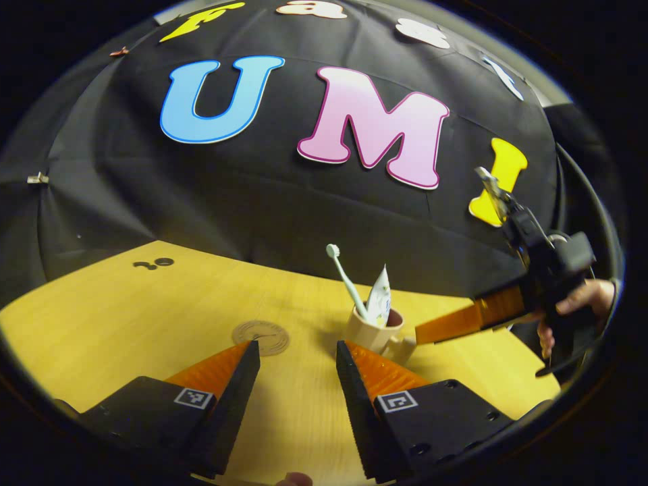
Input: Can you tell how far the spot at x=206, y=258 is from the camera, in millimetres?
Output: Roughly 536 mm.
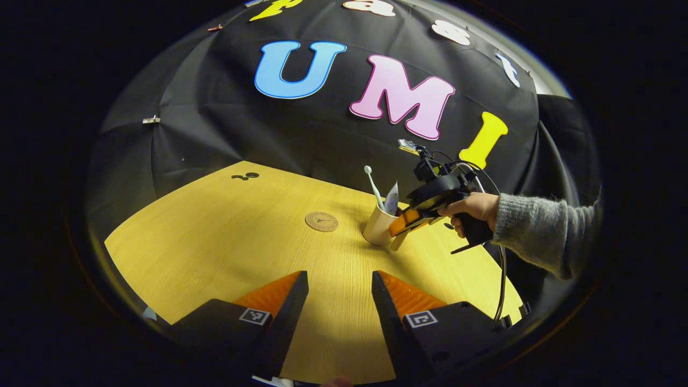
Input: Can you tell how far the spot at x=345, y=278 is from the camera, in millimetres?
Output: Roughly 290 mm.
